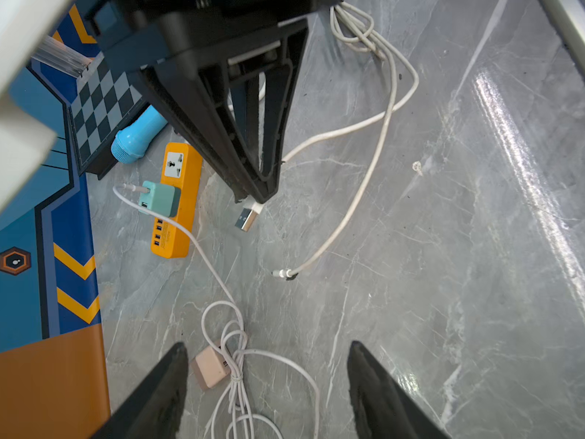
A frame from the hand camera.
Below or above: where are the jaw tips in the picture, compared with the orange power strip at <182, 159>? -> below
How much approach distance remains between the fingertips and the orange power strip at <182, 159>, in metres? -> 0.289
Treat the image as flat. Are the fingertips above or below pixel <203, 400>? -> above
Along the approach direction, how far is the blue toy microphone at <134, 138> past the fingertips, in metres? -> 0.352
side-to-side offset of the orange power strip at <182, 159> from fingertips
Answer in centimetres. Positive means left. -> 12.4
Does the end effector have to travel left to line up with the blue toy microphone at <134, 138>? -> yes
